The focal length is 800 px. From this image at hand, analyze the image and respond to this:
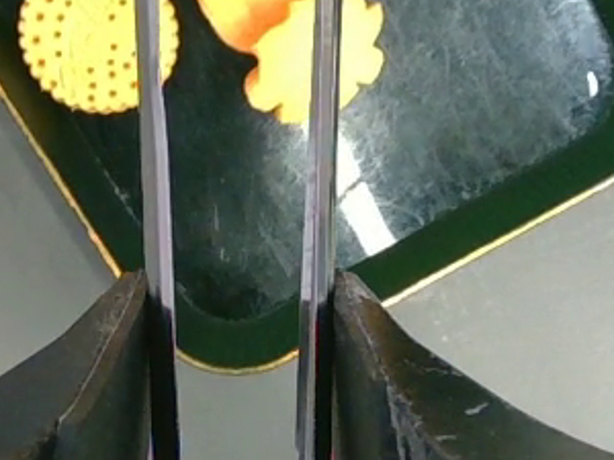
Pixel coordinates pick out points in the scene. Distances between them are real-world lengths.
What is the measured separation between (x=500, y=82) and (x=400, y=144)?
3.7 centimetres

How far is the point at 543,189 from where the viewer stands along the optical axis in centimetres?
26.0

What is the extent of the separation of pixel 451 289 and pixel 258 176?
7.8 centimetres

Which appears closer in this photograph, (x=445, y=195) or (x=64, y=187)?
(x=64, y=187)

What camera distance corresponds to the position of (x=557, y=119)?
0.266 meters

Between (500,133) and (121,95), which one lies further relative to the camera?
(500,133)

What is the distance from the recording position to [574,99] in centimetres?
26.5

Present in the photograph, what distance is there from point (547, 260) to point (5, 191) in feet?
0.607

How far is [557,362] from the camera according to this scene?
0.293 m

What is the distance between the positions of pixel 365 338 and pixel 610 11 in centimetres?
18.7

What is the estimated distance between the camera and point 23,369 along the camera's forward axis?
0.097 m

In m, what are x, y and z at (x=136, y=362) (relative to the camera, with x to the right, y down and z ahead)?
(-0.025, 0.020, 0.117)

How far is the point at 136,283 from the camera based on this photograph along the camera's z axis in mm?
138

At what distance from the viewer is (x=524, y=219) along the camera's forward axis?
25.4 cm

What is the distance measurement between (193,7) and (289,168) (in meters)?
0.060

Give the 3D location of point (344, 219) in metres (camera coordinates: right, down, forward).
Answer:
(0.012, -0.004, 0.268)

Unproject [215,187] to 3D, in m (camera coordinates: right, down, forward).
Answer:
(-0.030, -0.014, 0.261)

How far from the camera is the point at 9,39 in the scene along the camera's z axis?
237 mm

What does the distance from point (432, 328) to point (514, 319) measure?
29 millimetres

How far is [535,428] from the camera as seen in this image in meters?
0.083
